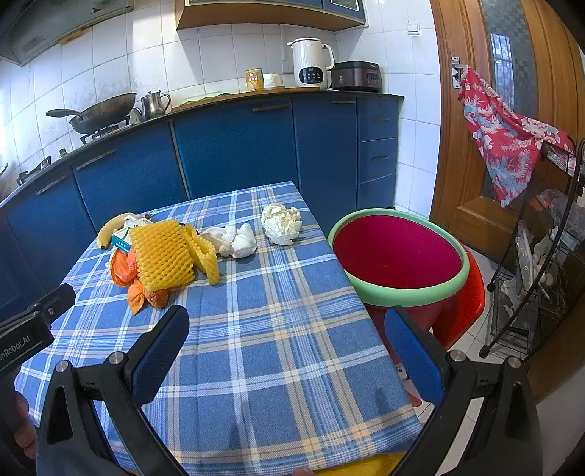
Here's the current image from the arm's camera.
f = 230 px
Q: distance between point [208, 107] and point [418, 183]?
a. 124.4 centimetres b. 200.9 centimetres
a
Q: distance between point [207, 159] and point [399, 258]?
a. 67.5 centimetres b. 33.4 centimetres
a
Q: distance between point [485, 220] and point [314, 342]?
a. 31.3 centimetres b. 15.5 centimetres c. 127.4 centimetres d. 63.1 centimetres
c
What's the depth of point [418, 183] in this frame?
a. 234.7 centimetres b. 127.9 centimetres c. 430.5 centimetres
b
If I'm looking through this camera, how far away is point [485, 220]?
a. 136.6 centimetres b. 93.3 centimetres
b
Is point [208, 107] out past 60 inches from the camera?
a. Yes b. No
b
